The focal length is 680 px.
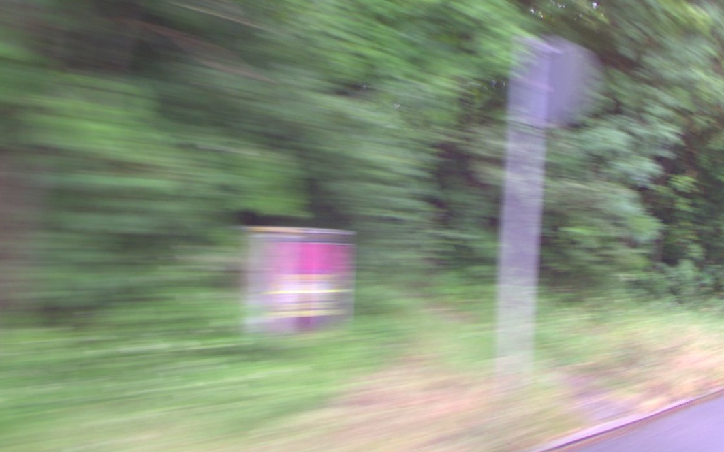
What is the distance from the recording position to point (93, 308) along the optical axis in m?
4.24

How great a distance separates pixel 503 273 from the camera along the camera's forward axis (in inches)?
354

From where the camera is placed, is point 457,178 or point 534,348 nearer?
point 534,348

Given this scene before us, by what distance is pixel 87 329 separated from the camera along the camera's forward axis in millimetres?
4265

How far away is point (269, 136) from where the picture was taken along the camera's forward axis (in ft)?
18.4

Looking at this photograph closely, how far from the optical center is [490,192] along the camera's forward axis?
28.7 feet

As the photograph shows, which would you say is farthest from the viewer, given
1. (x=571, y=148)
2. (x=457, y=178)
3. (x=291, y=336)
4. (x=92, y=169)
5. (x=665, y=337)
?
(x=457, y=178)

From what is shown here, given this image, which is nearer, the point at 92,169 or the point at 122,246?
the point at 92,169

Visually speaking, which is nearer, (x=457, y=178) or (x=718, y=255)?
(x=457, y=178)

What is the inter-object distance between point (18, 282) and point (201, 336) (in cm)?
120

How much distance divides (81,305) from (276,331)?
1666 millimetres

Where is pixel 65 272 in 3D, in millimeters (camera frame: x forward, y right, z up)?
(4015, -1806, -271)

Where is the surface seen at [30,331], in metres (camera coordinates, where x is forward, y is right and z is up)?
(4.03, -2.04, -0.63)

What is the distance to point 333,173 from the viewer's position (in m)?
5.86

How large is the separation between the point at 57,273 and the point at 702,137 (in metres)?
9.59

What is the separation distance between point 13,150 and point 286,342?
90.1 inches

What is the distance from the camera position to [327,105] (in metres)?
5.32

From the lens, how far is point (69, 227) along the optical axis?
4054 millimetres

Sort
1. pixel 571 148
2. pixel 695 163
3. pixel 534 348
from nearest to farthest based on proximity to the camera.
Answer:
pixel 534 348, pixel 571 148, pixel 695 163

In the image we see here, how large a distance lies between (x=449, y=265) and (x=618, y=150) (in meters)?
2.90

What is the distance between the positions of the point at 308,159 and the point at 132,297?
218 centimetres

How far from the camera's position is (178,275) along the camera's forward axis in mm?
4465

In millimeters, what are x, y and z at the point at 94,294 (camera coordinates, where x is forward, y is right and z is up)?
(4124, -1674, -409)
